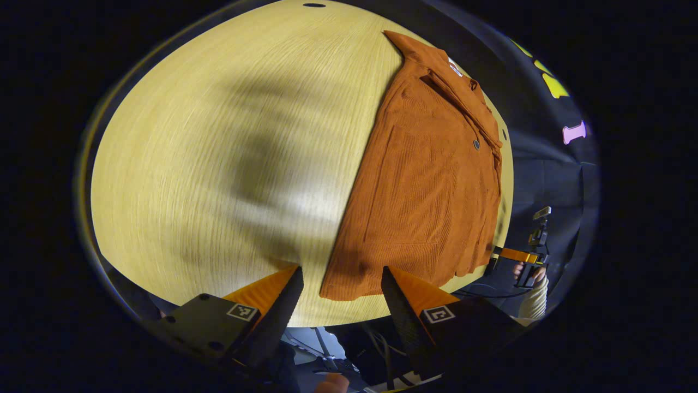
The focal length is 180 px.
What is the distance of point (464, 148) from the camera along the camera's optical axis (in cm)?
22.3

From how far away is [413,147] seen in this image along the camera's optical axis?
16.9 cm

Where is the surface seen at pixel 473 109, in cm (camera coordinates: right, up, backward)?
(24.1, 19.4, -22.6)

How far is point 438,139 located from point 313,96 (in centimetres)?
16.0

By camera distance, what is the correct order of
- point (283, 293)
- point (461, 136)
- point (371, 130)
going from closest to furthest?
point (283, 293), point (371, 130), point (461, 136)

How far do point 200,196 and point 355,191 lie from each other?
0.128m

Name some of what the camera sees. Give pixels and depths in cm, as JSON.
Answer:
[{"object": "jacket", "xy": [431, 180], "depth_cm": 18.4}, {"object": "counter", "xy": [218, 164], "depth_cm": 10.3}]

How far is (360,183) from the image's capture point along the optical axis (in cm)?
14.6

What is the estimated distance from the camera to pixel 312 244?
138 mm

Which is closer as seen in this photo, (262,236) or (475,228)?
(262,236)

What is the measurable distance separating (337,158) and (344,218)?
57mm

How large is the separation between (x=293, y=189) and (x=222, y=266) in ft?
0.318

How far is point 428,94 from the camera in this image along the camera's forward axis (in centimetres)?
18.5

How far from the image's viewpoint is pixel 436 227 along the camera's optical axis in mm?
193

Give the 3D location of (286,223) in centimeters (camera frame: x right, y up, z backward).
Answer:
(-4.8, -2.2, -12.8)

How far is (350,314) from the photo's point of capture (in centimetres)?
16.2

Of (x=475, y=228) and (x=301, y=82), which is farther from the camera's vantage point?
(x=475, y=228)

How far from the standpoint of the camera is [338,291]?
0.478 ft
